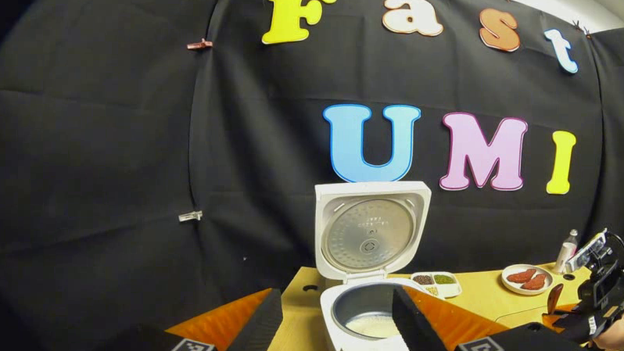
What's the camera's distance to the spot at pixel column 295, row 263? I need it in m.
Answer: About 0.930 m
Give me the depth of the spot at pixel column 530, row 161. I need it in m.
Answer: About 0.673 m
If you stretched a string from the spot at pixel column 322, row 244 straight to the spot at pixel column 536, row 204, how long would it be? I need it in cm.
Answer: About 88.2 cm
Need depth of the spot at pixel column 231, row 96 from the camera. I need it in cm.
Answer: About 85.8 cm
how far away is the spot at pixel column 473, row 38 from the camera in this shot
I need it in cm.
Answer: About 66.4 cm
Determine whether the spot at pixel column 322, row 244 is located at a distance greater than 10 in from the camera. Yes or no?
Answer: Yes
